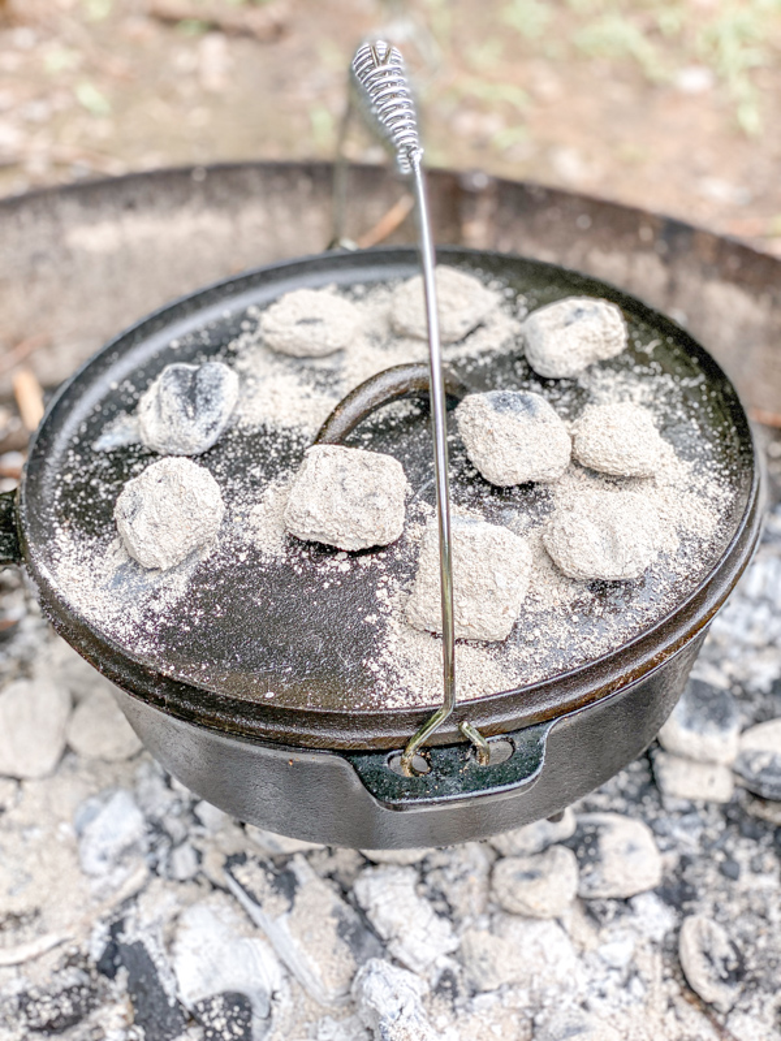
**Question:** will need to grip the white ash covered briquette located at [473, 581], how wide is it
No need to be exact.
**Answer:** 2 inches

**Question:** How much does the dutch oven side handle located at [456, 769] measure along its longest side? No need to be exact.
**Answer:** 3 inches

**Question:** how long is the dutch oven lid located at [316, 592]
No need to be exact.
**Answer:** 12 inches

**Question:** What's the as-the-crow-flies distance from the dutch oven side handle located at [456, 769] to the dutch oven lid located at [316, 592]? No need to be exact.
**Answer:** 4 inches

